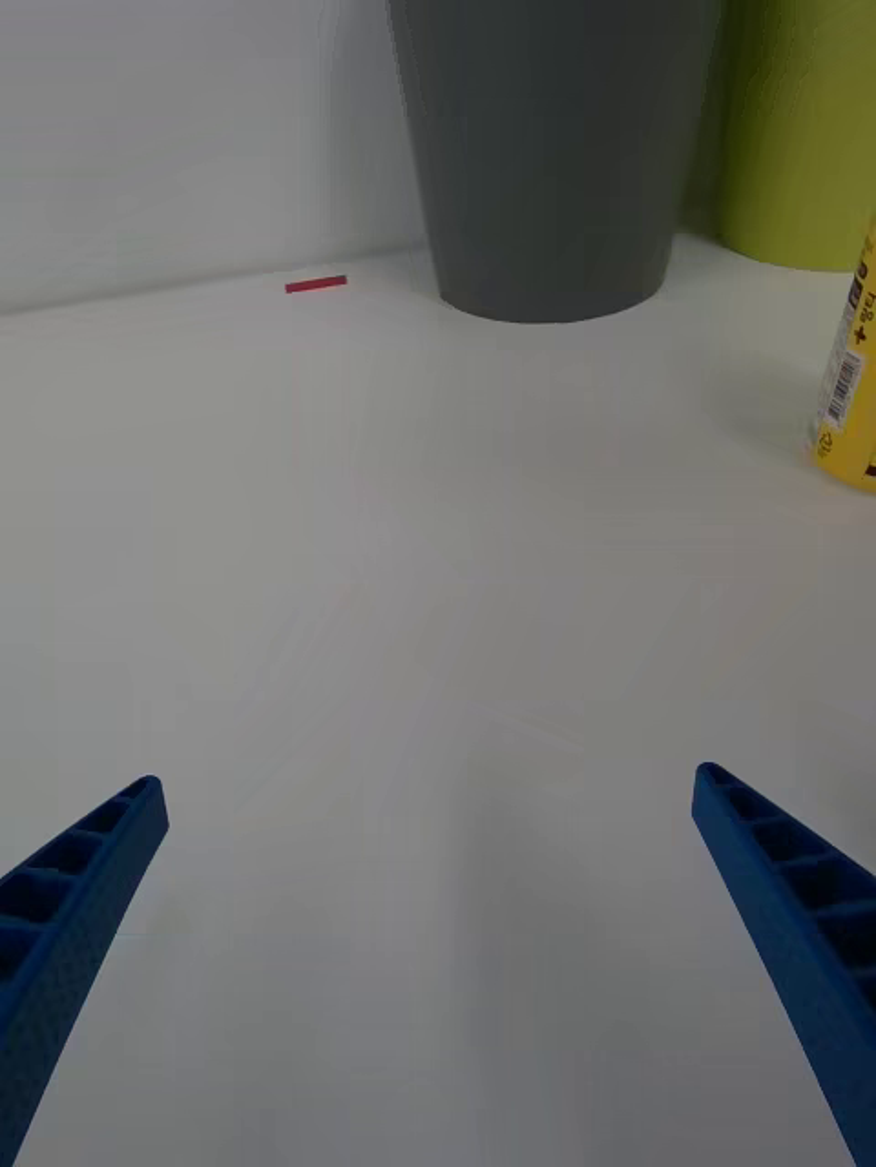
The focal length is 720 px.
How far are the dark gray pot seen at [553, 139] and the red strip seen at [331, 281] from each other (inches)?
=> about 8.3 inches
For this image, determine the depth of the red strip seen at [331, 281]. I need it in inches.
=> about 20.8 inches
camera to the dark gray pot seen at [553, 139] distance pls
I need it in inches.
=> about 14.6 inches
